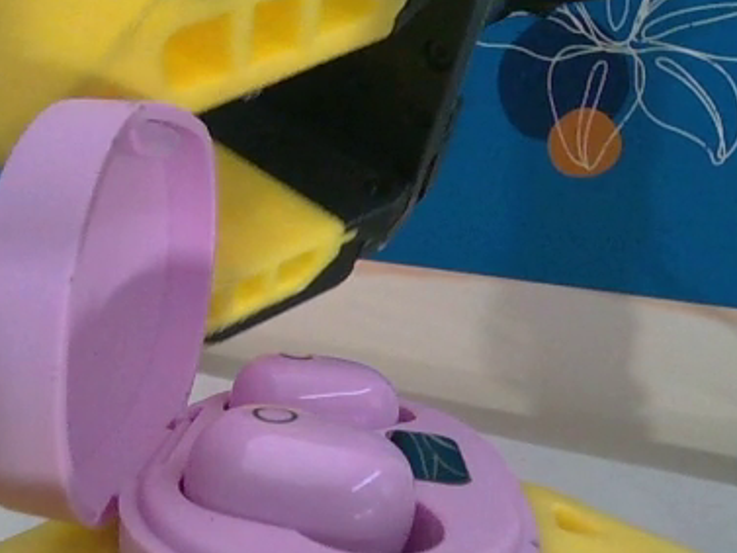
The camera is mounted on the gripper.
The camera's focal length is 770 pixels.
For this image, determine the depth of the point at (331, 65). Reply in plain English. 0.162 m.
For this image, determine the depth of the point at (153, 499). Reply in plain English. 0.065 m.
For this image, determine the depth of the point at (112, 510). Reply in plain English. 0.073 m.
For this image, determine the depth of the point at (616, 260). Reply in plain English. 0.695 m.
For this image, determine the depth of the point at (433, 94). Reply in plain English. 0.151 m.
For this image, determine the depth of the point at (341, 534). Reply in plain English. 0.064 m.
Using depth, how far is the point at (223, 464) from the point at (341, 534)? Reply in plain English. The distance is about 0.011 m.
